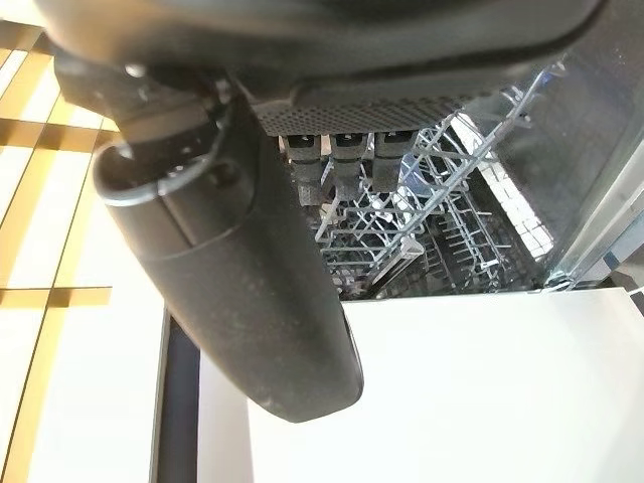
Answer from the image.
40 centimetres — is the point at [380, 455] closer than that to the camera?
Yes
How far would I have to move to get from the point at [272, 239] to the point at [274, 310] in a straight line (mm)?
Around 16 millimetres
